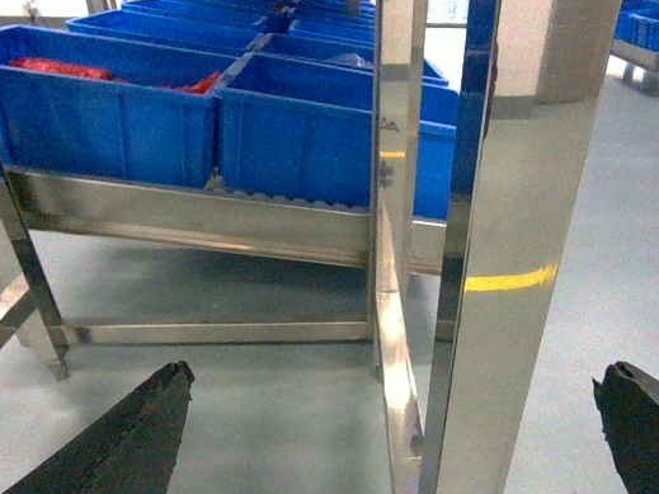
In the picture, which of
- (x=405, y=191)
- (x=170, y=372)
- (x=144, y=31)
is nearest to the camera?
(x=170, y=372)

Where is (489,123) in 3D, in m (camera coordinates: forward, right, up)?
(0.171, 0.054, 0.041)

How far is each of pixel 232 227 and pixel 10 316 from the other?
0.356 m

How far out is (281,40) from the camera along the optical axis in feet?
4.707

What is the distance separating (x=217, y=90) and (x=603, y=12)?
0.727 m

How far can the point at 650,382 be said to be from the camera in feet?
0.280

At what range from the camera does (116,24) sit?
1.417 meters

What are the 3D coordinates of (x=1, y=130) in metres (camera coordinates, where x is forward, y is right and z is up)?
(0.849, -0.534, 0.191)

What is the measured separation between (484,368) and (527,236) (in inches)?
2.63

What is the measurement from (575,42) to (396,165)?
0.553 meters

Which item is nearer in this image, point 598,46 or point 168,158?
point 598,46

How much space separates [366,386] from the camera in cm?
88.7

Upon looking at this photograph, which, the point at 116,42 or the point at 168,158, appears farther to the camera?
the point at 116,42

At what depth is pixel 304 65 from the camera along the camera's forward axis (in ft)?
3.661

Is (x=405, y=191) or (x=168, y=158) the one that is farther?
(x=168, y=158)

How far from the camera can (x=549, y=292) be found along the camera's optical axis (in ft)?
0.666

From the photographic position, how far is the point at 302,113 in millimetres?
830

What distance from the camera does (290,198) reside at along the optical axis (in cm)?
91.5

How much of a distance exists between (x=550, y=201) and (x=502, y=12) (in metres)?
0.067

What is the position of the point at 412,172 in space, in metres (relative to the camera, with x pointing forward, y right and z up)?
(0.727, 0.118, 0.106)

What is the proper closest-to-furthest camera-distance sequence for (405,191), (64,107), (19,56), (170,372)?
(170,372), (405,191), (64,107), (19,56)

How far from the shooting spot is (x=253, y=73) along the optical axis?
3.494ft
